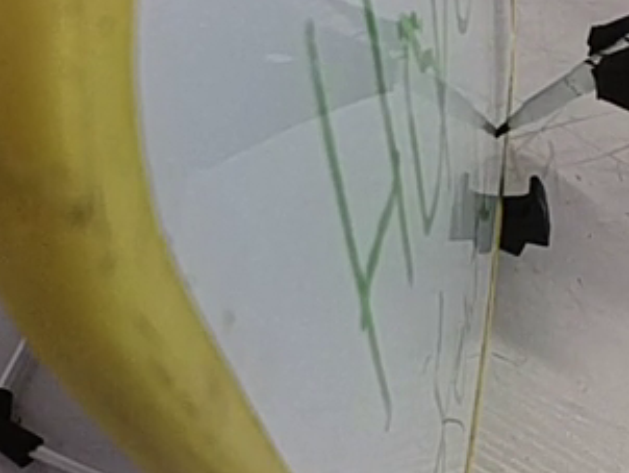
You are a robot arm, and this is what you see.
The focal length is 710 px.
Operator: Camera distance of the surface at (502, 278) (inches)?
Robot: 11.4 in.
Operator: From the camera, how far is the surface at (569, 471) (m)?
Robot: 0.246 m.
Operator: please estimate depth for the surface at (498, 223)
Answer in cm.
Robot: 30.6 cm.
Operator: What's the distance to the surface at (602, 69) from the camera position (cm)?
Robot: 20.9 cm.
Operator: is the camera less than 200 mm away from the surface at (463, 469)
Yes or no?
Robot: No.
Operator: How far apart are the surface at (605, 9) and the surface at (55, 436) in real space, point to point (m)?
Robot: 0.448 m.
